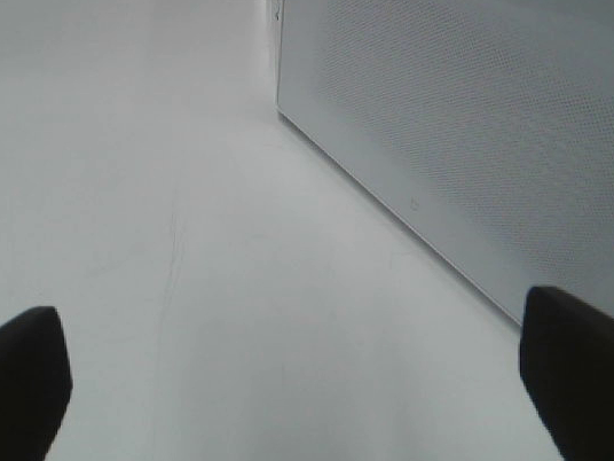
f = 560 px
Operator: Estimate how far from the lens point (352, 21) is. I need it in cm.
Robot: Roughly 40.8 centimetres
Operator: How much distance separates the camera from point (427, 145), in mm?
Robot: Roughly 414 millimetres
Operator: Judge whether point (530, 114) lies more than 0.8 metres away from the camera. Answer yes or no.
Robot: No
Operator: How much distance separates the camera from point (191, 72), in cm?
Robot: Roughly 60.4 centimetres
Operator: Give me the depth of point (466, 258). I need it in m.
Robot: Roughly 0.446 metres
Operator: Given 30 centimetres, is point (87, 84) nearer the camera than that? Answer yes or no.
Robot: No
